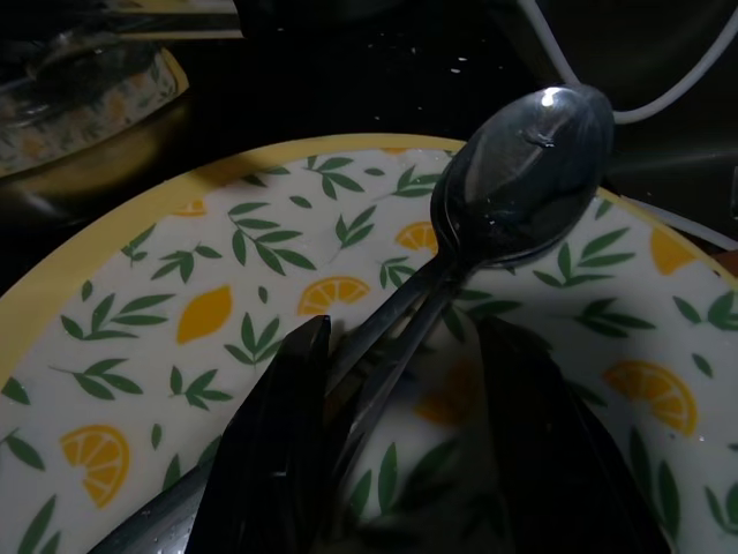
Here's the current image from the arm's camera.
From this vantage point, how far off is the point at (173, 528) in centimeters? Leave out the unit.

8.8

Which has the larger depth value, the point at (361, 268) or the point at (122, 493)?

point at (361, 268)

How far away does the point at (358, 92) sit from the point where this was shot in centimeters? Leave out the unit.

22.2

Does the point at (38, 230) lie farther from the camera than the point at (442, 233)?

yes

